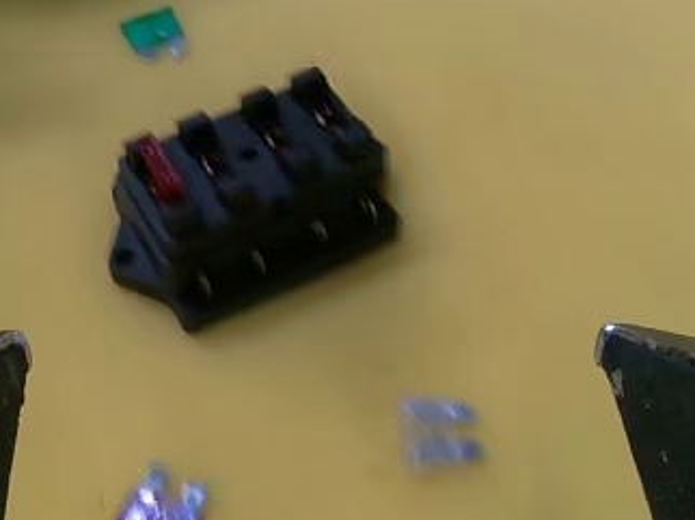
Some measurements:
To grasp the black fuse box, the gripper must open about 4.8 centimeters.
The green fuse at (152, 33) sits 27.8 centimeters from the camera.
Judging from the image, the black fuse box is about 7.5 centimeters long.
The distance between the lens and the black fuse box is 20.4 centimeters.
